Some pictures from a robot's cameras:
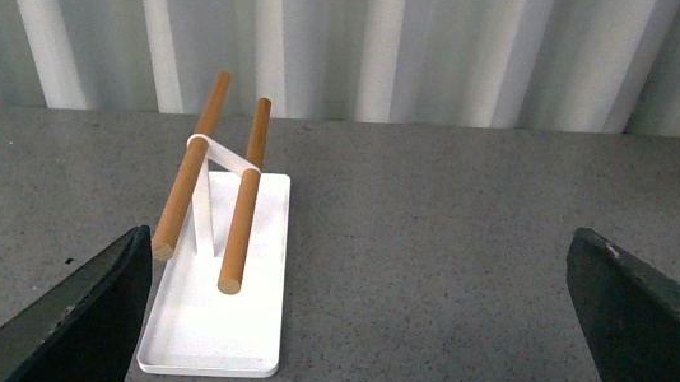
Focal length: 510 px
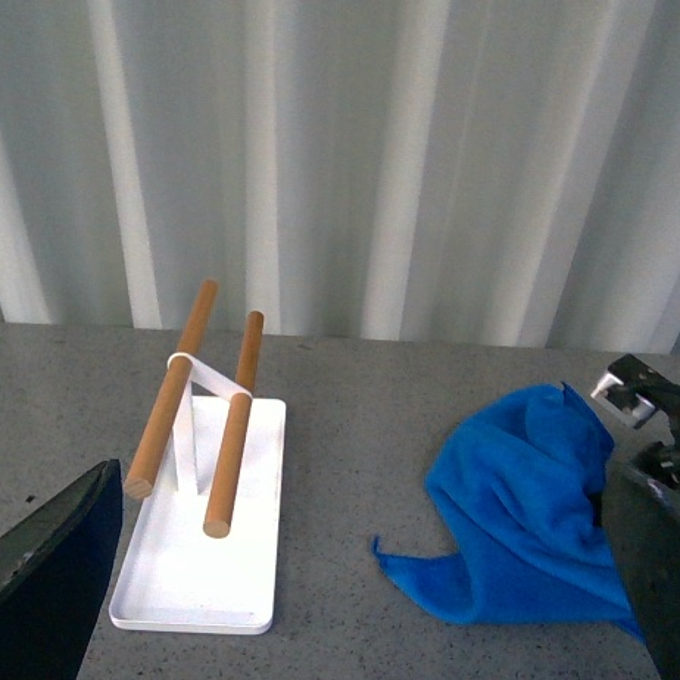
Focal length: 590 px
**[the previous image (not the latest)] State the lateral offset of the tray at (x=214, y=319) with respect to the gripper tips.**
left 8.7cm

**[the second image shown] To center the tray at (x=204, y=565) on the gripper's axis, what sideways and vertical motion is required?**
left 8.1cm / down 27.1cm

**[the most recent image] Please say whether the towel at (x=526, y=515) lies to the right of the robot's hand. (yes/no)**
yes

